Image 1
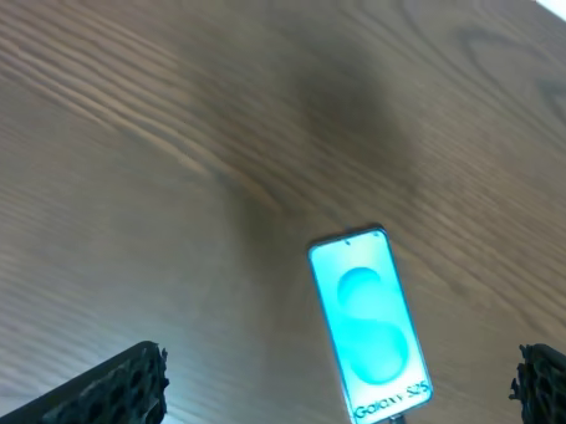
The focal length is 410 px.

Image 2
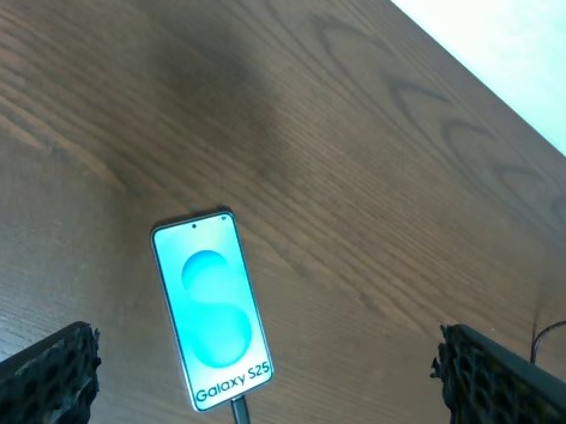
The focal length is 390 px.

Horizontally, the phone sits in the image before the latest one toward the right.
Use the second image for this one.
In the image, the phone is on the left.
